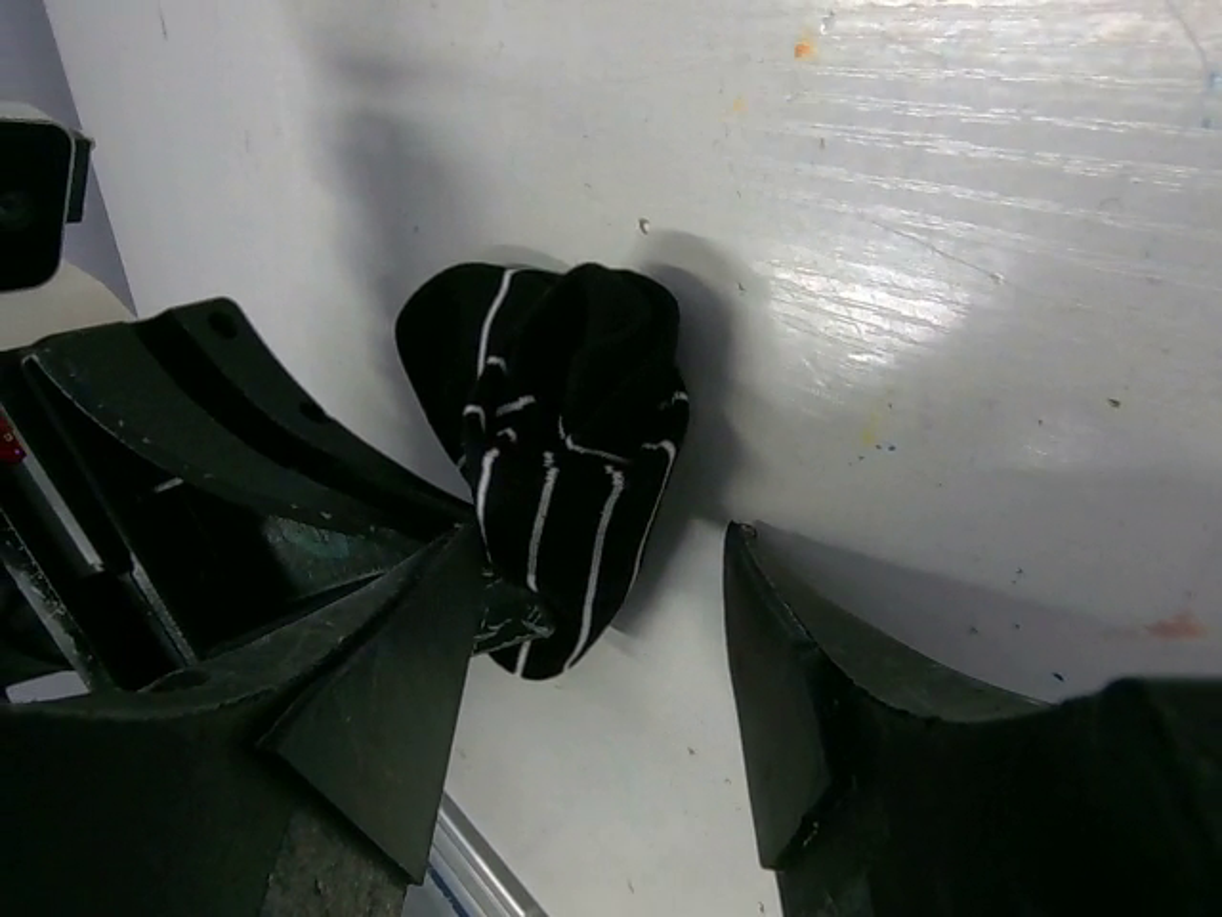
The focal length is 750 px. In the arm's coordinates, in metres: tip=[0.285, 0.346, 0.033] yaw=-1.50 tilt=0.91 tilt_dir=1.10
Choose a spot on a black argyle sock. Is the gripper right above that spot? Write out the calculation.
Black argyle sock: at (545, 373)
Spot straight below the gripper: (615, 540)
Gap right in the image ≈ -0.018 m
Gap up in the image ≈ 0.031 m
Image right, in the arm's axes = (cos(yaw), sin(yaw)) = (cos(-1.50), sin(-1.50)) = (0.071, -0.997)
Image up, in the arm's axes = (-sin(yaw), cos(yaw)) = (0.997, 0.071)
Move = gap right × image right + gap up × image up = -0.018 × (0.071, -0.997) + 0.031 × (0.997, 0.071) = (0.030, 0.020) m
New position = tip + move = (0.285, 0.346) + (0.030, 0.020) = (0.315, 0.366) m
Distance to move = √(0.030² + 0.020²) = 0.036 m
Lined up (within 0.02 m)? 0.036 ≥ 0.02, so no
